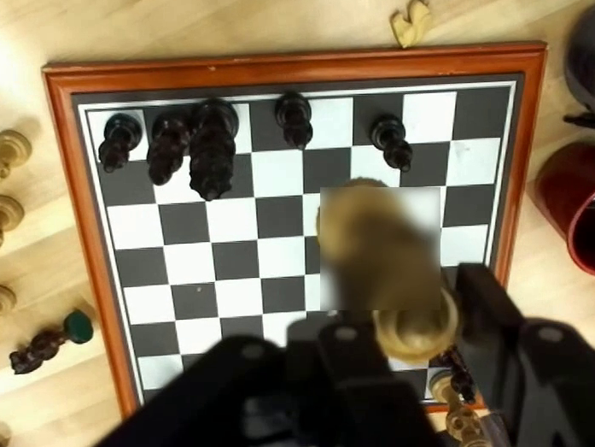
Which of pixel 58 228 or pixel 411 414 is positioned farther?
pixel 58 228

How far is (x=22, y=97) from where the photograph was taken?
1.569 feet

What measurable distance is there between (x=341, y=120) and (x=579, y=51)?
0.602ft

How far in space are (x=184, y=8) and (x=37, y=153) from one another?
165 millimetres

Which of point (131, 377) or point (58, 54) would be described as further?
point (131, 377)

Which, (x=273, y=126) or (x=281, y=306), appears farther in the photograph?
(x=281, y=306)

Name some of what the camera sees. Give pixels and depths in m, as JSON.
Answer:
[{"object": "chess board", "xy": [196, 260], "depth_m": 0.530}]

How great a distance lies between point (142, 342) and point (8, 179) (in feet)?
0.591

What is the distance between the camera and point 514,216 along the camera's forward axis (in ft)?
1.763

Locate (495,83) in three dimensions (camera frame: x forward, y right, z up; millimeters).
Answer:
(478, 151, 107)

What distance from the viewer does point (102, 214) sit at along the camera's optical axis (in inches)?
19.87

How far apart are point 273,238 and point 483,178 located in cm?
18.1

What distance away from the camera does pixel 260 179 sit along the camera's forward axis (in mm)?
499

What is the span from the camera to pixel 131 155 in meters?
0.483

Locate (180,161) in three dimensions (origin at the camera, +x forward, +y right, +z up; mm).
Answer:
(433, -81, 42)

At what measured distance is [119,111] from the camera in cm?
46.8

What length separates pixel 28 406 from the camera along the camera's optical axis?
0.620 metres

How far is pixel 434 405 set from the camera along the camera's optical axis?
0.631m
